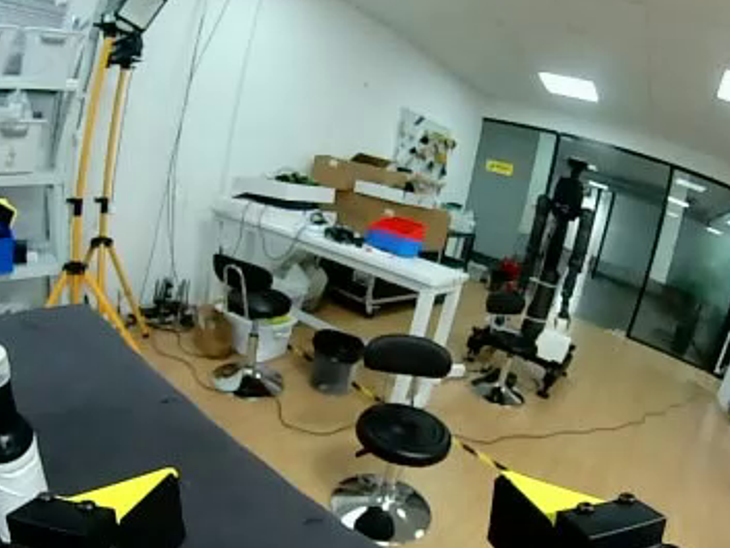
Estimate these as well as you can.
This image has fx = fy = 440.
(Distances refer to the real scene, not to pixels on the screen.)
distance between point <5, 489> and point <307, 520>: 0.30 metres.
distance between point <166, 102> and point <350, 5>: 1.84 metres.
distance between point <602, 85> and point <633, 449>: 3.25 metres.
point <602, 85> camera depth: 3.49 metres.
